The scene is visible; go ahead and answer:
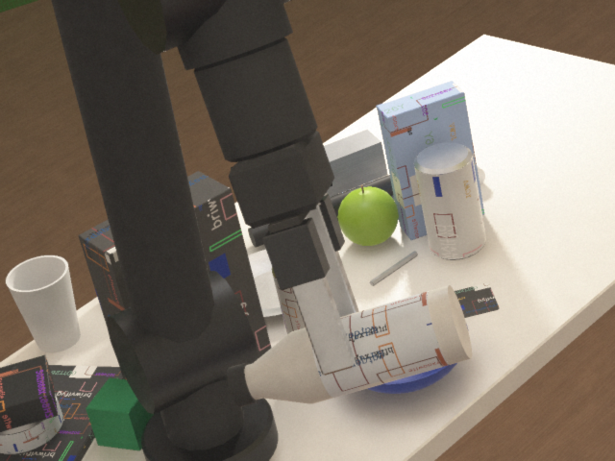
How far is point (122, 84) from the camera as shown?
143.7 centimetres

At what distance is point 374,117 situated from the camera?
2280mm

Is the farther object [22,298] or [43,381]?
[22,298]

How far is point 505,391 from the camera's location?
5.796 ft

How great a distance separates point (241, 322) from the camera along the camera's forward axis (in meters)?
1.639

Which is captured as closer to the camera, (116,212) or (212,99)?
(212,99)

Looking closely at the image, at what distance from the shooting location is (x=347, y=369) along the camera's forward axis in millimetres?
1200

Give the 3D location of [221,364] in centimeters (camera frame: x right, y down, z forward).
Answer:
(-8.3, 12.9, 164.3)

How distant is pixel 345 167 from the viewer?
2118mm

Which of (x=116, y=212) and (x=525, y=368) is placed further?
(x=525, y=368)

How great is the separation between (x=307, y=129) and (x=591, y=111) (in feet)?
3.508

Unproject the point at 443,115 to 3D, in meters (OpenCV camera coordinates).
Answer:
(0.154, -0.130, 1.942)

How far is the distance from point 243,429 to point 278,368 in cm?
50.6

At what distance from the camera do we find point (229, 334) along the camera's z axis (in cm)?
163.6

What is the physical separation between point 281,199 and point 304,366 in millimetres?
126

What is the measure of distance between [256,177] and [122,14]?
30.1 centimetres

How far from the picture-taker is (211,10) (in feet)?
3.744
